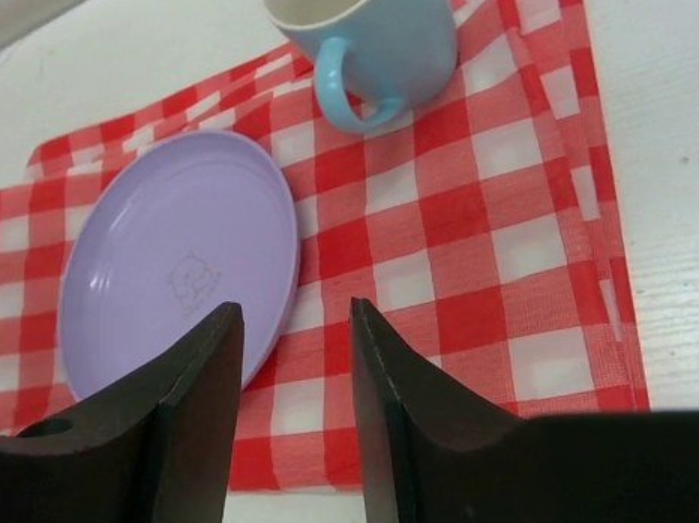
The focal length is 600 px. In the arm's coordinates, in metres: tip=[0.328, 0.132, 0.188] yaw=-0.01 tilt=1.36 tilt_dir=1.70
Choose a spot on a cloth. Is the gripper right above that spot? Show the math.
Cloth: at (468, 218)
Going straight down, the gripper lands at: (485, 403)
Gap right in the picture ≈ 0.004 m
Gap up in the picture ≈ 0.091 m
Picture right, in the arm's axes = (cos(yaw), sin(yaw)) = (cos(-0.01), sin(-0.01)) = (1.000, -0.010)
Picture up, in the arm's axes = (-sin(yaw), cos(yaw)) = (0.010, 1.000)
Move = gap right · picture right + gap up · picture up = 0.004 · (1.000, -0.010) + 0.091 · (0.010, 1.000) = (0.005, 0.091) m
Goal = tip + move = (0.328, 0.132) + (0.005, 0.091) = (0.333, 0.223) m
Distance to move = √(0.005² + 0.091²) = 0.091 m
Lined up (within 0.02 m)? 0.091 ≥ 0.02, so no
